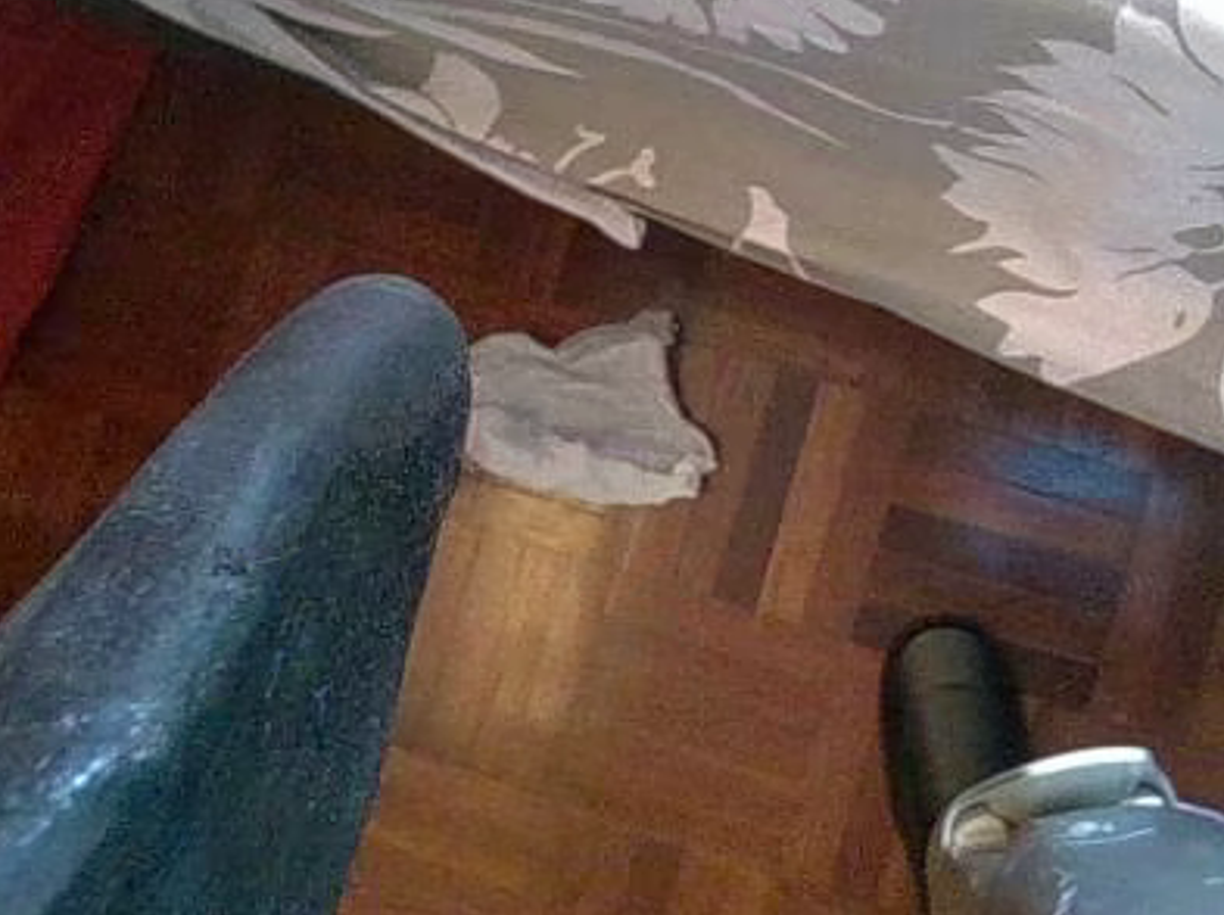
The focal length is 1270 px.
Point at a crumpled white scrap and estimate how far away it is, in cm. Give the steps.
Position in the image: (587, 412)
Endpoints: (573, 338), (597, 501)
Apparent size = sqrt((597 - 573)^2 + (501 - 338)^2) = 165 px
Real size: about 8.8 cm
Distance from the camera = focal length * real size / apparent size = 1270 * 8.8 / 165 = 67.7 cm
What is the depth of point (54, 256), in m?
0.700
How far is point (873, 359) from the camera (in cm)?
67.9
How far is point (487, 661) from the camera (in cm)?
68.7
